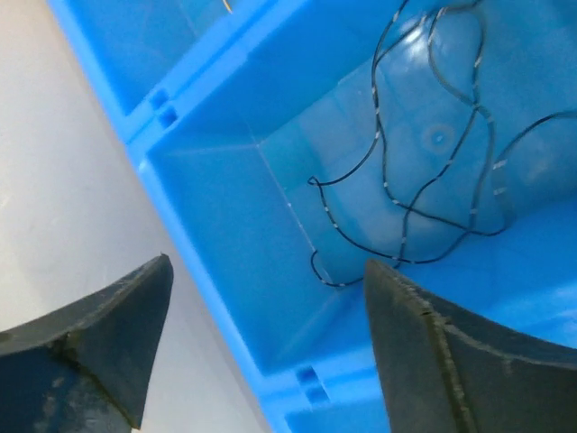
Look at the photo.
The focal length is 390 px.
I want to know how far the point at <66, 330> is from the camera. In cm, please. The depth is 7.5 cm.
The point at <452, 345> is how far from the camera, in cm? Estimated at 8.0 cm.
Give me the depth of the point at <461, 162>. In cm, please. I'd estimate 23.6 cm.
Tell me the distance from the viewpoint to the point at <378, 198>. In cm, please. The camera is 26.3 cm from the point at <378, 198>.
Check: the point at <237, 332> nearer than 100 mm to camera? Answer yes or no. no
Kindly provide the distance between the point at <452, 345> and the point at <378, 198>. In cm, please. I'd say 18.8 cm.
